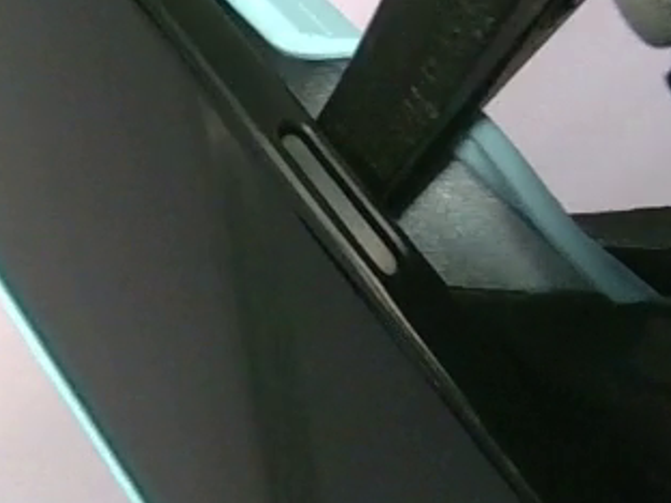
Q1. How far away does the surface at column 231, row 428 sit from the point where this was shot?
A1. Roughly 0.12 meters.

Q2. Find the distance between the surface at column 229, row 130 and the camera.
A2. Depth: 0.09 meters.

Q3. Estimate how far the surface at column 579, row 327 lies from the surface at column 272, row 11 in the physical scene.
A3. Around 0.04 meters.

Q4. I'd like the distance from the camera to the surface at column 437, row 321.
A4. Depth: 0.09 meters.

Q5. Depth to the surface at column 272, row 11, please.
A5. 0.10 meters from the camera.

